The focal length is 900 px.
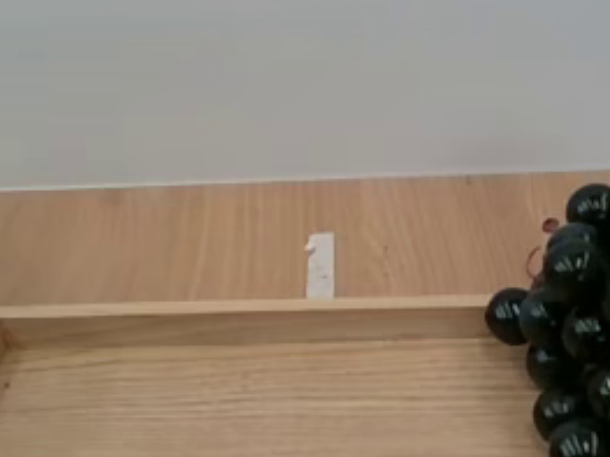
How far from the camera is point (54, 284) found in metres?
0.415

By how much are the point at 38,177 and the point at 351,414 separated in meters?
0.261

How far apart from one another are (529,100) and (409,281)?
0.429 ft

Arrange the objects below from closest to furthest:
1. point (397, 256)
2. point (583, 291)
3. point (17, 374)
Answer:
1. point (583, 291)
2. point (17, 374)
3. point (397, 256)

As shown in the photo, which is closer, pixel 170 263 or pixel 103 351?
pixel 103 351

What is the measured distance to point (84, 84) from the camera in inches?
18.47

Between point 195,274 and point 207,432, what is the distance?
0.387ft

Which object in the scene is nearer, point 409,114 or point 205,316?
point 205,316

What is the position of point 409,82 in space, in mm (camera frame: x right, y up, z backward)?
(53, 73, -463)

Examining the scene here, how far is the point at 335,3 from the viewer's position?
0.444 m

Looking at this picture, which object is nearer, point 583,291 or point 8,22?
point 583,291

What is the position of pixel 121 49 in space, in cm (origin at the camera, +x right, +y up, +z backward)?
(-8.9, 8.7, -45.9)

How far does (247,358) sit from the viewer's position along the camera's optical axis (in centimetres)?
34.3

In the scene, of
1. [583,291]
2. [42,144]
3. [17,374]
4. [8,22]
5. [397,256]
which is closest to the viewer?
[583,291]

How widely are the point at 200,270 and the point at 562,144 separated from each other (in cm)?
20.4

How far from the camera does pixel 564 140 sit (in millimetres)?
476

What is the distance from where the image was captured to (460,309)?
13.33 inches

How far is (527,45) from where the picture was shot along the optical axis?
0.451 m

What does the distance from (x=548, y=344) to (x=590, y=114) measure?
21.0cm

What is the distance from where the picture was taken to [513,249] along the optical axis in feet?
1.371

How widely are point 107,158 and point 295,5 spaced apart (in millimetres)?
130

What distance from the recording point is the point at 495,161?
0.483 metres

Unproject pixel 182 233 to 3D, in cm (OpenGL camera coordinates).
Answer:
(-6.0, -0.3, -44.9)
